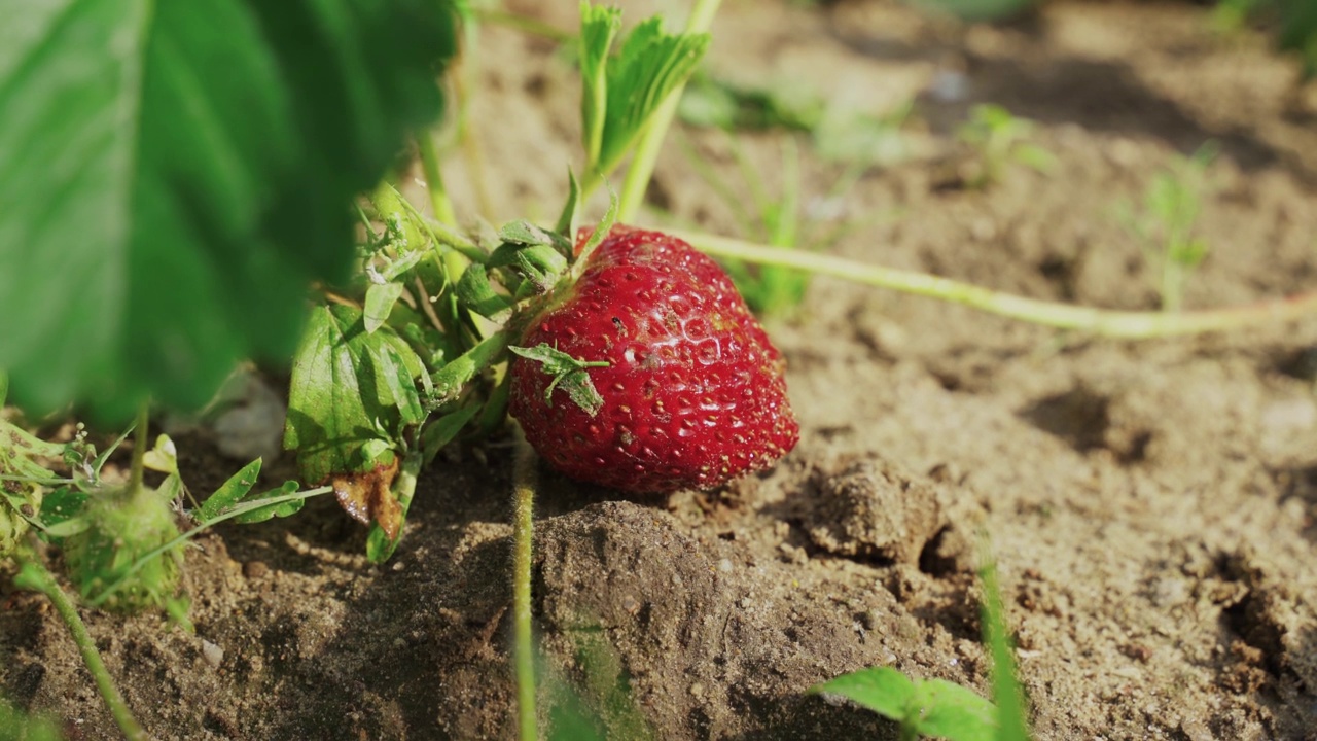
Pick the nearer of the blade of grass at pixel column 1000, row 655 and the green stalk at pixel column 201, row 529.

That's the blade of grass.

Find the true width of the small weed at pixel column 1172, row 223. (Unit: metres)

Best guess: 0.016 metres.

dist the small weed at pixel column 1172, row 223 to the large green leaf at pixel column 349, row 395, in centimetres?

Roughly 17.8 centimetres in a straight line.

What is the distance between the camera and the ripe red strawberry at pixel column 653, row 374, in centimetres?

Around 21.7 centimetres.

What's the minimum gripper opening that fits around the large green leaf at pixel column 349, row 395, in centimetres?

Something like 1.7 centimetres.

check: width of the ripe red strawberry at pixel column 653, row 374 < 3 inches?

yes

